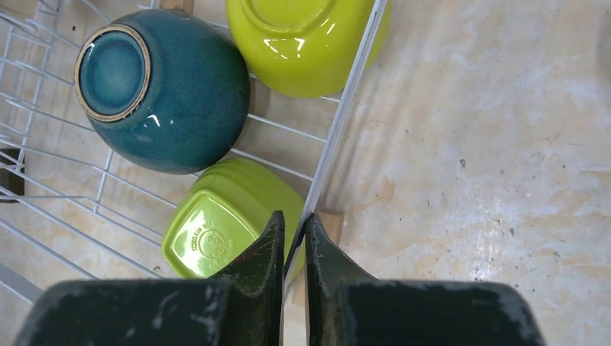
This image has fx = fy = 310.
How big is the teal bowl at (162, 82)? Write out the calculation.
True size ~ 10.7 cm
Opposite edges: (118, 152), (206, 24)
Size in the image = sqrt((206 - 118)**2 + (152 - 24)**2) = 155 px
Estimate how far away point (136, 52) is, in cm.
18.5
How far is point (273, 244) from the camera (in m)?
0.101
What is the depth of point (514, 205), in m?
0.210
